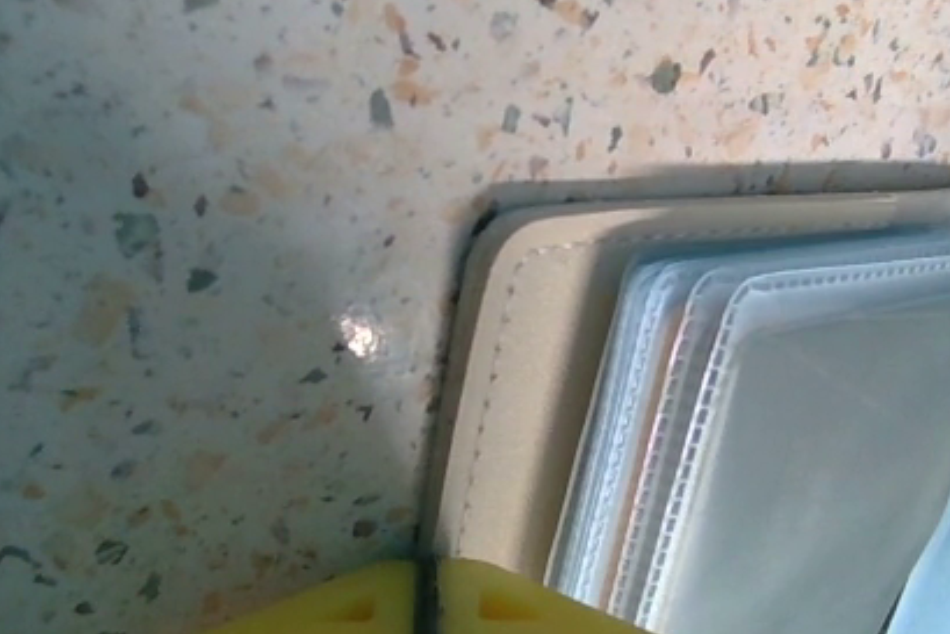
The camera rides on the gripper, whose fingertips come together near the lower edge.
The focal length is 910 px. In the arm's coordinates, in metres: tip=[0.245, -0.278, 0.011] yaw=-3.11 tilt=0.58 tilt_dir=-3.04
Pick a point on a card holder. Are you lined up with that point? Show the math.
Card holder: at (519, 370)
Where the gripper would land: (415, 595)
Offset right in the image ≈ 0.010 m
Offset up in the image ≈ 0.025 m
Image right, in the arm's axes = (cos(yaw), sin(yaw)) = (cos(-3.11), sin(-3.11)) = (-1.000, -0.032)
Image up, in the arm's axes = (-sin(yaw), cos(yaw)) = (0.032, -1.000)
Move = offset right × image right + offset up × image up = 0.010 × (-1.000, -0.032) + 0.025 × (0.032, -1.000) = (-0.009, -0.025) m
Goal = tip + move = (0.245, -0.278) + (-0.009, -0.025) = (0.236, -0.303) m
Distance to move = √((-0.009)² + (-0.025)²) = 0.027 m
Lined up (within 0.02 m)? 0.027 ≥ 0.02, so no
